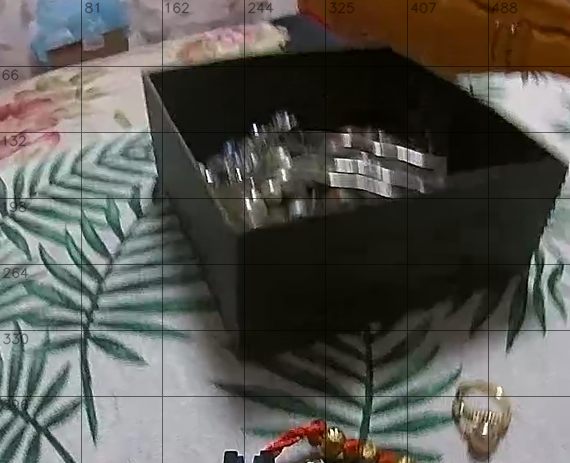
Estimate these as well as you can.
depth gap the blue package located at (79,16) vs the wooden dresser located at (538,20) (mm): 483
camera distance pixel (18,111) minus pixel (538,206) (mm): 858
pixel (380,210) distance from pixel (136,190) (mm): 140
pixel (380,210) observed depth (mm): 138
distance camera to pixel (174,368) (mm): 158
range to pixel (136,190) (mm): 238
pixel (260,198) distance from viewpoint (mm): 187
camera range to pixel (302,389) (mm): 153
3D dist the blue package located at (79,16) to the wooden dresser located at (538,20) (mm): 1551
